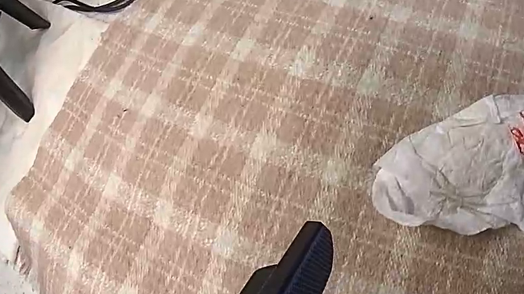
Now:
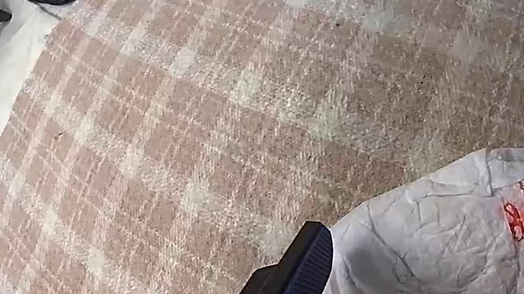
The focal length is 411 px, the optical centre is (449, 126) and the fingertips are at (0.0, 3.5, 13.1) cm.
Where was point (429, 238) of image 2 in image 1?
[458, 154]
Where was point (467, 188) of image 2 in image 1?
[483, 119]
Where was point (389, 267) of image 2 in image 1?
[431, 178]
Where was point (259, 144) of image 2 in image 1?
[318, 103]
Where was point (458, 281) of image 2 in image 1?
[483, 185]
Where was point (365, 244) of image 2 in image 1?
[411, 162]
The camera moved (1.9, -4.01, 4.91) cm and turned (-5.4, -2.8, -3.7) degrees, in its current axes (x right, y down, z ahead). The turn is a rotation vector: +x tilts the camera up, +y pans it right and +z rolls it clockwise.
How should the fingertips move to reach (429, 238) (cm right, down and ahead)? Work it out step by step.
Match in image 1: (458, 154)
Lens distortion: small
Corrected for the turn = (458, 154) rotated by (5.4, 2.8, 3.7) degrees = (478, 116)
Shift in y = 116 - 238 = -122 px
Pixels from centre = 116 - 126 = -10 px
Depth = (focal length * move down - pixels from centre * move ahead) / shift = (411 * (-4.01) - (-10) * 4.91) / (-122) = (-1648.11 - (-49.1)) / (-122) = -1599.01 / (-122) = 13.1 cm
Right of the camera = (x - centre x) * depth / focal length = (429 - 449) * 13.1 / 411 = -0.6 cm
Down from the camera = (y - centre y) * depth / focal length = (238 - 126) * 13.1 / 411 = 3.6 cm
From the fingertips = (right, down, depth) - fingertips = (-0.6, 3.6, 13.1) - (0.0, 3.5, 13.1) = (-0.6, 0.1, 0.0) cm
Between the fingers? yes
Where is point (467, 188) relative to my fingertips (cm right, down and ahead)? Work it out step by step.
Match in image 1: (483, 119)
Lens distortion: small
Corrected for the turn = (483, 119) rotated by (5.4, 2.8, 3.7) degrees = (505, 83)
Shift in y = 83 - 188 = -105 px
Pixels from centre = 83 - 126 = -43 px
Depth = (focal length * move down - pixels from centre * move ahead) / shift = (411 * (-4.01) - (-43) * 4.91) / (-105) = (-1648.11 - (-211.13)) / (-105) = -1436.98 / (-105) = 13.7 cm
Right of the camera = (x - centre x) * depth / focal length = (467 - 449) * 13.7 / 411 = 0.6 cm
Down from the camera = (y - centre y) * depth / focal length = (188 - 126) * 13.7 / 411 = 2.1 cm
From the fingertips = (right, down, depth) - fingertips = (0.6, 2.1, 13.7) - (0.0, 3.5, 13.1) = (0.6, -1.4, 0.6) cm
Between the fingers? maybe
